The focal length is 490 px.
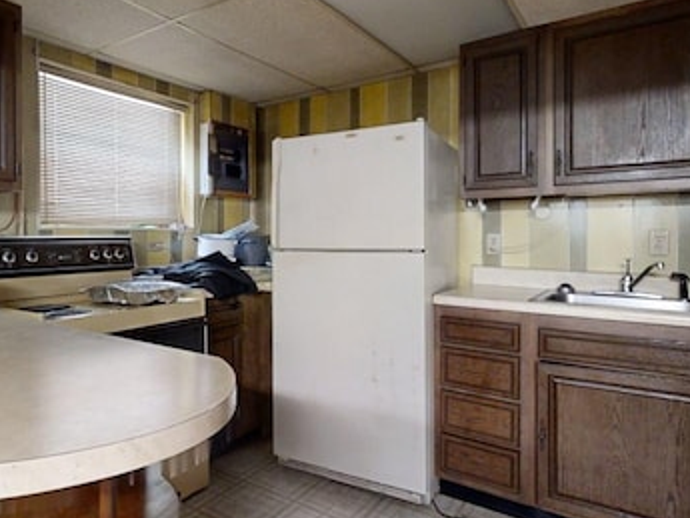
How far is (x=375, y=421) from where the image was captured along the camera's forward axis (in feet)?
7.45

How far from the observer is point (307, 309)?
7.90 feet

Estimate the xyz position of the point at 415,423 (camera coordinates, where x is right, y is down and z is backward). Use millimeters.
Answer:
(279, 704, -2198)

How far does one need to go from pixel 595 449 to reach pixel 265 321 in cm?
161

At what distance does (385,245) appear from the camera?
221 cm

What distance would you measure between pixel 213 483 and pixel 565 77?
2.47 metres

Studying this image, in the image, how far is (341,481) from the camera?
2382 mm

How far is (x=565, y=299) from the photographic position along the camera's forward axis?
2454 mm

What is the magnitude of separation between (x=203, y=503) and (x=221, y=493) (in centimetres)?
11

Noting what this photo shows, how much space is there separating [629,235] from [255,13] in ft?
6.48

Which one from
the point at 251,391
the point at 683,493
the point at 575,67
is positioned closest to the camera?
the point at 683,493

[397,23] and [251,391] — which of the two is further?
[251,391]

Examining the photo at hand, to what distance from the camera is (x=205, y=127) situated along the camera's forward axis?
2979mm

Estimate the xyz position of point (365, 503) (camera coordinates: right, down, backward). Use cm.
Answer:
(7, 109, -227)

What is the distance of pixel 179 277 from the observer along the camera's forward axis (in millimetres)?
2446

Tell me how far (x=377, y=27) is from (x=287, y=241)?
1.09m

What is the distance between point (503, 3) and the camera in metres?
2.07

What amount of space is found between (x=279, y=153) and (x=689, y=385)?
1892 millimetres

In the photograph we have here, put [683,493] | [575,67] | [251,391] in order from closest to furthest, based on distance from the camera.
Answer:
[683,493] < [575,67] < [251,391]

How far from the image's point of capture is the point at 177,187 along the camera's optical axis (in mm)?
2957

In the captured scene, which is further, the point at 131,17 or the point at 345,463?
the point at 345,463

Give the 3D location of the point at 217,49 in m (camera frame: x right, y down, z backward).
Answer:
(-0.66, -1.07, -2.35)

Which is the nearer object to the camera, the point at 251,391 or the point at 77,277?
the point at 77,277
